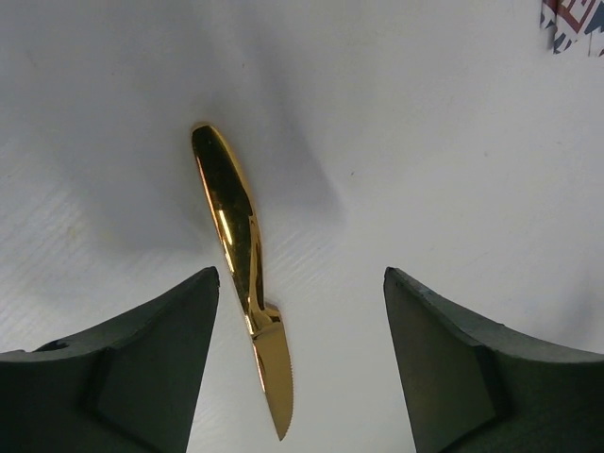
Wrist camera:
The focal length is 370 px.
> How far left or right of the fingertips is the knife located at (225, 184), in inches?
1.1 left
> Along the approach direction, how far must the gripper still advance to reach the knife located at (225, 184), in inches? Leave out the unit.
0.9
